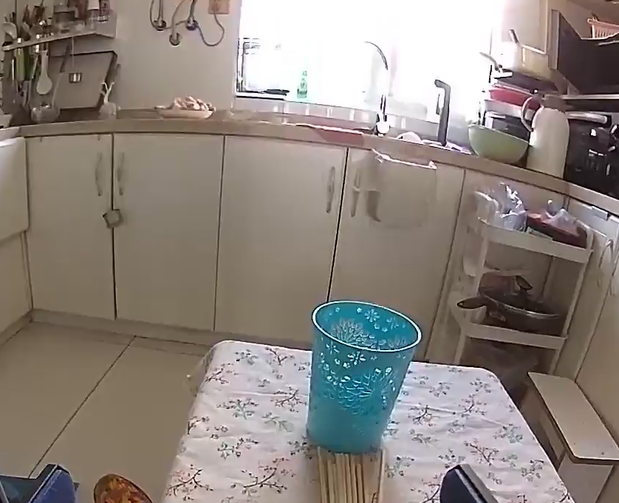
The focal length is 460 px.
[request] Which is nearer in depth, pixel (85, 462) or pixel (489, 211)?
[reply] Pixel (85, 462)
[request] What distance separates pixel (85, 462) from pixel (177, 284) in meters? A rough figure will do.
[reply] 0.7 m
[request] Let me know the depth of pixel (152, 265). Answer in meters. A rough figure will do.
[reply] 1.5 m
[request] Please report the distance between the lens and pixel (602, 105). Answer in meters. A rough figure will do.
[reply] 1.4 m
